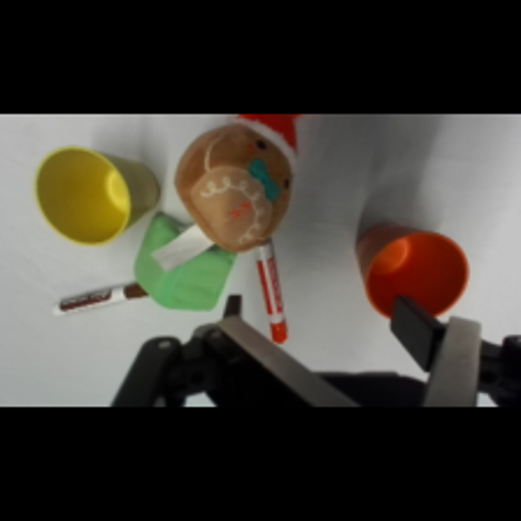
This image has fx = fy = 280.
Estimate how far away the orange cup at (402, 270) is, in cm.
25.1
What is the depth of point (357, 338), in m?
0.33
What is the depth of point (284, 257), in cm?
30.4
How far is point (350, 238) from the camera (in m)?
0.29
